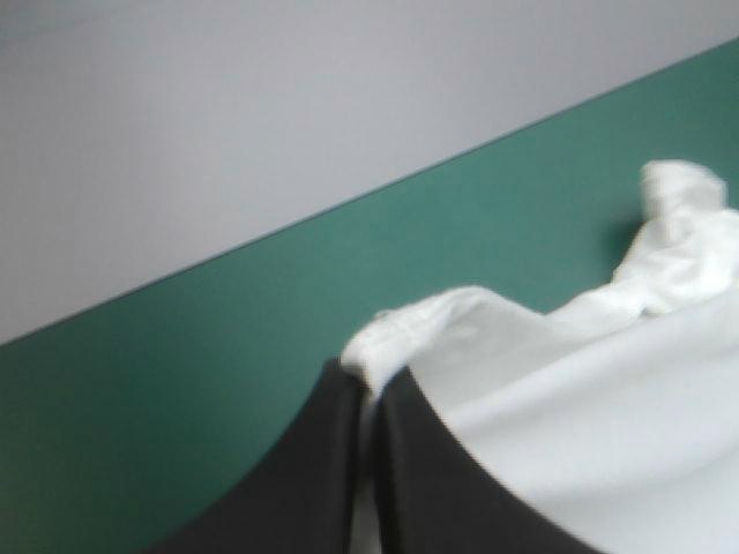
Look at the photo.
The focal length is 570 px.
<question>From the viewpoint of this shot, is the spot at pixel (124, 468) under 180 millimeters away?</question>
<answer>no</answer>
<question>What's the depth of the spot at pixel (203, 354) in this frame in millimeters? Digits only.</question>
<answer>462</answer>
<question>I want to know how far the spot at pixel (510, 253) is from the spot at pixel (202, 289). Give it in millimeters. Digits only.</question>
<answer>274</answer>
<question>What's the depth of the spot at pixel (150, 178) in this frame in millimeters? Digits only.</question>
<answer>568</answer>
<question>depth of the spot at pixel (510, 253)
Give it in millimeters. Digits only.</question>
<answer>513</answer>
